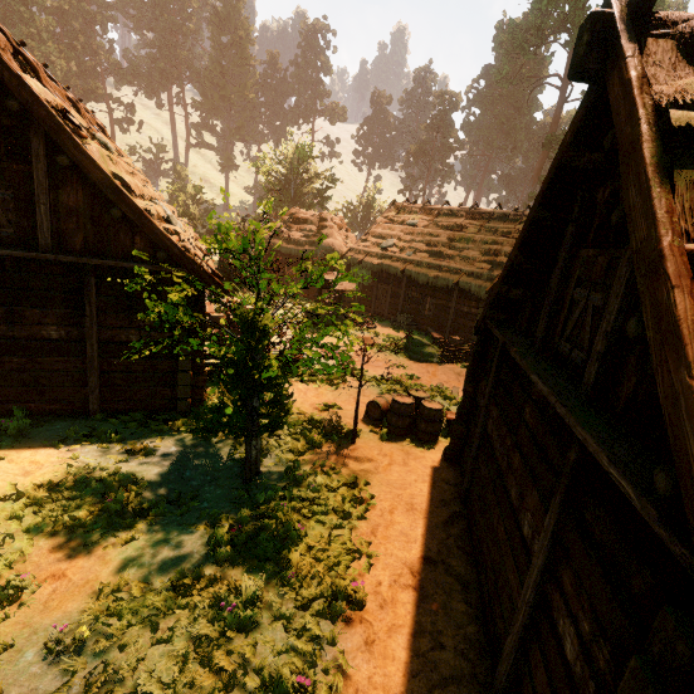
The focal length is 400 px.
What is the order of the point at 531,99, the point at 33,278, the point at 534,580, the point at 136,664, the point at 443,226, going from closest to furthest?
the point at 534,580 → the point at 136,664 → the point at 33,278 → the point at 443,226 → the point at 531,99

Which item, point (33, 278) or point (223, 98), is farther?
point (223, 98)

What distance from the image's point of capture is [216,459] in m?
9.02

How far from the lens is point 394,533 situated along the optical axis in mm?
7276

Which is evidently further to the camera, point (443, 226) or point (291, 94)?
point (291, 94)

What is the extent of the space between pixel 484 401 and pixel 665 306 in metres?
5.54

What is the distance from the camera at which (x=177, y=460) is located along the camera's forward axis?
8657 mm

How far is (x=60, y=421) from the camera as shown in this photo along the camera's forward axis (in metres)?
9.53

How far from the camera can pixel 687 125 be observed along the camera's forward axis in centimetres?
343

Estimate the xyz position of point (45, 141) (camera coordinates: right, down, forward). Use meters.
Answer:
(-6.00, -4.11, 8.48)

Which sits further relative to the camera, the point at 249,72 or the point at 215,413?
the point at 249,72

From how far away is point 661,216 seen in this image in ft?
9.39

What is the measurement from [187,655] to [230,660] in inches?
20.1

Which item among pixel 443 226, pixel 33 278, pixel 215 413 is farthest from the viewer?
pixel 443 226

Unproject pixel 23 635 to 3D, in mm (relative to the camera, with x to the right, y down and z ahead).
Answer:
(-3854, 3459, 4979)

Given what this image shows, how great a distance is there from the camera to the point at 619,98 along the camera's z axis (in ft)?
12.7

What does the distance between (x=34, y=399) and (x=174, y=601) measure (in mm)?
6698

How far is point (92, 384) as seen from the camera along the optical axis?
9.76 meters

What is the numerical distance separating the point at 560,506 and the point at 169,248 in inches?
355

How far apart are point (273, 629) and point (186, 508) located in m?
3.04

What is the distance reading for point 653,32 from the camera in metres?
4.10

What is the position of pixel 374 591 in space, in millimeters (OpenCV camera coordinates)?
(426, 3716, 6025)

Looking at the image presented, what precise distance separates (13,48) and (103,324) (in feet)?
18.7
